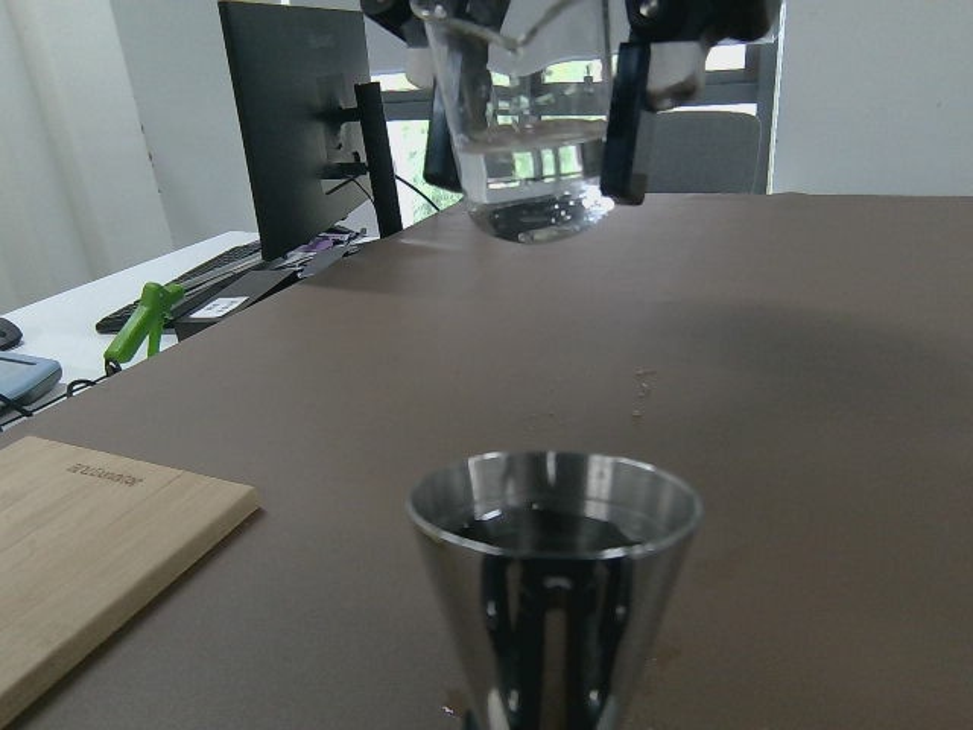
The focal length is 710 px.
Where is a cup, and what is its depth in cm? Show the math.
Position in the image: (525, 67)
Endpoints: (447, 121), (605, 120)
Size in the image = √((605 - 447)² + (121 - 120)²) = 158 px
Physical size ≈ 3.8 cm
Depth = focal length · physical size / size in the image = 710 · 3.8 / 158 = 17.1 cm
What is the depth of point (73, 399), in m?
0.669
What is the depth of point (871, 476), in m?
0.460
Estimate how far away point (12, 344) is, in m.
1.099
